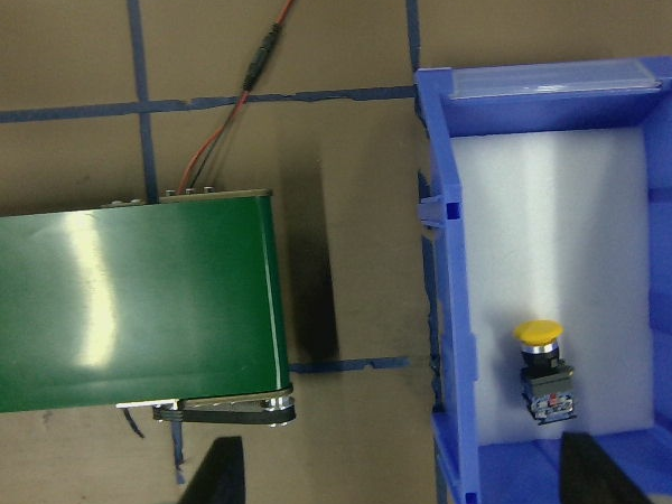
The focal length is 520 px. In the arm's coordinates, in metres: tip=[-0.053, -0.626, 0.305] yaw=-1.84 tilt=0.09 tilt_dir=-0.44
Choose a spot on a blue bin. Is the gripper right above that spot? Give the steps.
Blue bin: at (501, 483)
Going straight down, the gripper lands at: (370, 314)
Offset right in the picture ≈ 0.095 m
Offset up in the picture ≈ -0.121 m
Picture right, in the arm's axes = (cos(yaw), sin(yaw)) = (cos(-1.84), sin(-1.84)) = (-0.266, -0.964)
Picture up, in the arm's axes = (-sin(yaw), cos(yaw)) = (0.964, -0.266)
Move = offset right × picture right + offset up × picture up = 0.095 × (-0.266, -0.964) + (-0.121) × (0.964, -0.266) = (-0.142, -0.059) m
New position = tip + move = (-0.053, -0.626) + (-0.142, -0.059) = (-0.195, -0.685) m
Distance to move = √((-0.142)² + (-0.059)²) = 0.154 m
Lined up (within 0.02 m)? 0.154 ≥ 0.02, so no
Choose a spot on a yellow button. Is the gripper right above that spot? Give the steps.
Yellow button: at (535, 332)
Going straight down, the gripper lands at: (370, 314)
Offset right in the picture ≈ 0.129 m
Offset up in the picture ≈ -0.009 m
Picture right, in the arm's axes = (cos(yaw), sin(yaw)) = (cos(-1.84), sin(-1.84)) = (-0.266, -0.964)
Picture up, in the arm's axes = (-sin(yaw), cos(yaw)) = (0.964, -0.266)
Move = offset right × picture right + offset up × picture up = 0.129 × (-0.266, -0.964) + (-0.009) × (0.964, -0.266) = (-0.043, -0.122) m
New position = tip + move = (-0.053, -0.626) + (-0.043, -0.122) = (-0.096, -0.748) m
Distance to move = √((-0.043)² + (-0.122)²) = 0.129 m
Lined up (within 0.02 m)? 0.129 ≥ 0.02, so no
